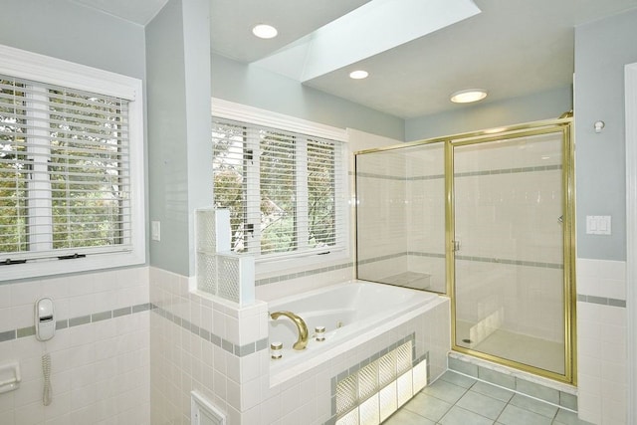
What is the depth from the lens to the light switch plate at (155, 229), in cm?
197.4
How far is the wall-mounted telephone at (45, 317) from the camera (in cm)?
166.1
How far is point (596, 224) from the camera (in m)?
1.99
